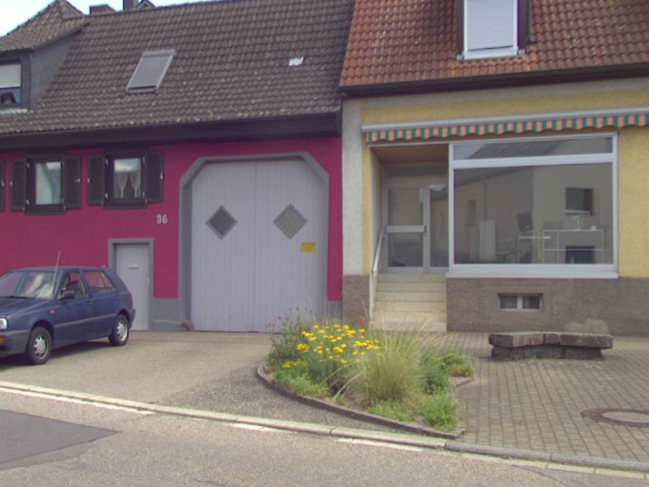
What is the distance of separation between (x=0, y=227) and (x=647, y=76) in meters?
13.9

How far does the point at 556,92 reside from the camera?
14.3 meters

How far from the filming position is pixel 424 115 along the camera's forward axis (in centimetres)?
1474

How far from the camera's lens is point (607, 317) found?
45.5ft

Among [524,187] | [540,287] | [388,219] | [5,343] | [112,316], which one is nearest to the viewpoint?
[5,343]

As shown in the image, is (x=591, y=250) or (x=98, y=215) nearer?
(x=591, y=250)

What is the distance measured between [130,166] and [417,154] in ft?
20.8

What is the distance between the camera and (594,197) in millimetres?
18022

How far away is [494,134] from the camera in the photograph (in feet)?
47.4

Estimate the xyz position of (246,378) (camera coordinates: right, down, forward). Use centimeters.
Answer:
(-100, 166, 916)

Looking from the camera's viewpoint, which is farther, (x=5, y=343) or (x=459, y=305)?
(x=459, y=305)

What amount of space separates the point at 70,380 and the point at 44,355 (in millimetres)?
1461

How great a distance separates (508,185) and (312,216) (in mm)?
5609

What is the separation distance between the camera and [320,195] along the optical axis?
15.3 m

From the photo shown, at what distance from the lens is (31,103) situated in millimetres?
16912

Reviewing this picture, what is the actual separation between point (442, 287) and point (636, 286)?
3550mm

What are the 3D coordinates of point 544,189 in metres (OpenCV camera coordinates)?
(5.15, -1.24, 18.24)

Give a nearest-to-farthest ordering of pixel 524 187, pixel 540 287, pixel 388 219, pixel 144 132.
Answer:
pixel 540 287 < pixel 144 132 < pixel 388 219 < pixel 524 187

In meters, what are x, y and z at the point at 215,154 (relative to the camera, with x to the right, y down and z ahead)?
(-2.37, -1.86, 15.54)

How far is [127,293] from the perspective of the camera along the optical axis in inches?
510

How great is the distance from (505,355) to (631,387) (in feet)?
7.22

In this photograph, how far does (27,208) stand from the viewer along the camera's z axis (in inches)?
643

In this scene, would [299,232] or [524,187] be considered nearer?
[299,232]
